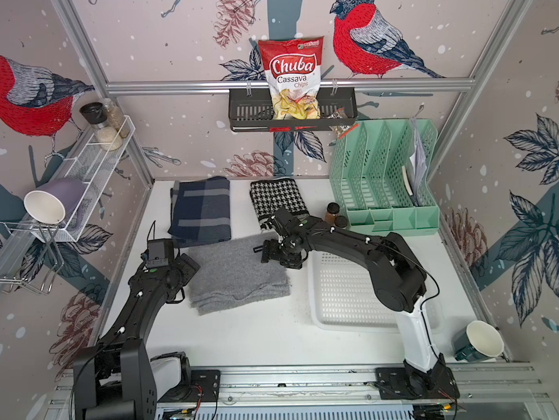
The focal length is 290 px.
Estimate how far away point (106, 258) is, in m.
0.990
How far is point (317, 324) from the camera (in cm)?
76.0
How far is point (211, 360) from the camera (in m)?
0.798
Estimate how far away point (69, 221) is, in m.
0.643
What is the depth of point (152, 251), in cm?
69.4
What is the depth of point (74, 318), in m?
0.826
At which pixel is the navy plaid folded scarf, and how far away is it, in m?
(203, 205), 1.118 m
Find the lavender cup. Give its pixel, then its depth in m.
(63, 197), 0.620 m
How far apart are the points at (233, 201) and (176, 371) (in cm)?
65.7
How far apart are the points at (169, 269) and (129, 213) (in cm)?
60.3
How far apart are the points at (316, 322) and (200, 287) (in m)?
0.358
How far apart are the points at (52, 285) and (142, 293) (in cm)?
25.9
